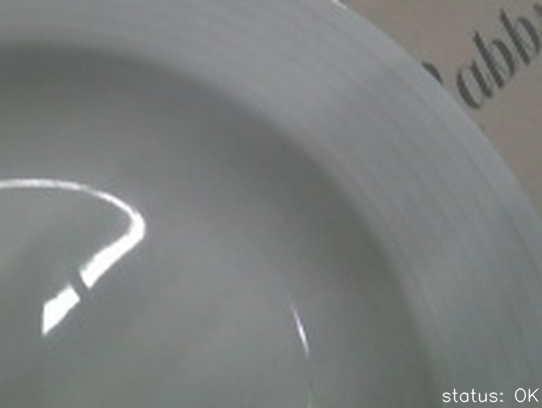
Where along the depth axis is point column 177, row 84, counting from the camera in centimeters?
Approx. 12.9 centimeters.
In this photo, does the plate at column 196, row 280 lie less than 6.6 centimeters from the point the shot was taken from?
Nope.
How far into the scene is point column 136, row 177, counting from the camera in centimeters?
Approx. 13.6 centimeters.
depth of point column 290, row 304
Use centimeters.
Approx. 13.5 centimeters.
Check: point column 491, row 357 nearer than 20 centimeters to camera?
Yep.
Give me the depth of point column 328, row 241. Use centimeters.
Approx. 13.2 centimeters.
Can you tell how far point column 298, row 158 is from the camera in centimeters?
Approx. 13.0 centimeters.
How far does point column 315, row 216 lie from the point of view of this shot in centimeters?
Approx. 13.2 centimeters.
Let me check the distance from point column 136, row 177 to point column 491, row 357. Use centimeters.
Approx. 8.3 centimeters.
